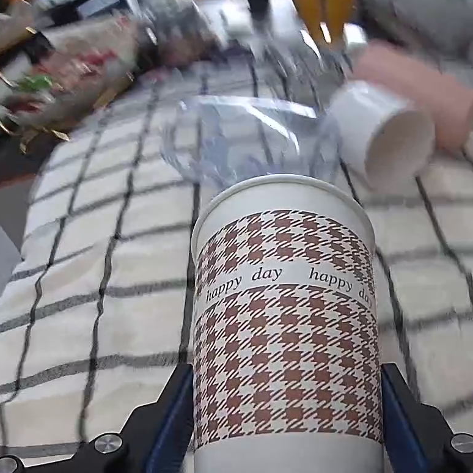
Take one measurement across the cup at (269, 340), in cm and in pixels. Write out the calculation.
Actual size: about 5.4 cm
Edges: (192, 343), (378, 338)
Size in the image = sqrt((378 - 192)^2 + (343 - 338)^2) = 186 px
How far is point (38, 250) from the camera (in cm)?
25.8
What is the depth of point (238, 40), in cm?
80.1
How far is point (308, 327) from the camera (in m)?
0.094
